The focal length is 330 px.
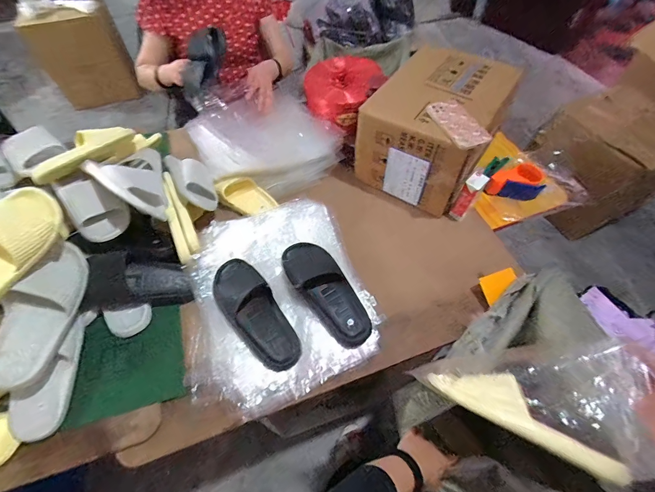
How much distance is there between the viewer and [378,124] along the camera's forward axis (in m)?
0.793

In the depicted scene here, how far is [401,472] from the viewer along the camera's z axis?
432mm

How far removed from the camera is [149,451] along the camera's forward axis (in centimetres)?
61.0

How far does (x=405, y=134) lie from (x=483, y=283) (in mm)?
380

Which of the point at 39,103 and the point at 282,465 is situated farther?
the point at 39,103

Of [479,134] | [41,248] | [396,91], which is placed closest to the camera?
[41,248]

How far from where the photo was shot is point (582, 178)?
1475 mm

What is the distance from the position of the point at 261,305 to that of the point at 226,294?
0.081 m

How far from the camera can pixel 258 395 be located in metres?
0.637

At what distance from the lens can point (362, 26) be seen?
1.973m

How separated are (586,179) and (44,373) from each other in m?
1.964

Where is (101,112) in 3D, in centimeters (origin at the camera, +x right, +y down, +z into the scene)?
(-134.1, -79.3, 197.7)

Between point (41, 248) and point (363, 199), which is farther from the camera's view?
point (363, 199)

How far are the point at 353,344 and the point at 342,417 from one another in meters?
0.621

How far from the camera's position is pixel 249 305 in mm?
690

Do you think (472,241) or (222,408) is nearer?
(222,408)

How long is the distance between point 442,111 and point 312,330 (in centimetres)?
56.1

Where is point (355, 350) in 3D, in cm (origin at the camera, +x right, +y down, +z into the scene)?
(5.8, 21.5, 68.3)

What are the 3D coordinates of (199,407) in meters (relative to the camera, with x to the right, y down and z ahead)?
(-0.252, 0.319, 0.658)

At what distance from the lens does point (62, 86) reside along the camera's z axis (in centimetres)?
180.0

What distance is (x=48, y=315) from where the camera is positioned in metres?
0.621

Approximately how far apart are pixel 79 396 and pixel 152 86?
3.122 feet

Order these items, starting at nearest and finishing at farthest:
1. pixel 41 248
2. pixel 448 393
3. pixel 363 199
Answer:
pixel 448 393 < pixel 41 248 < pixel 363 199
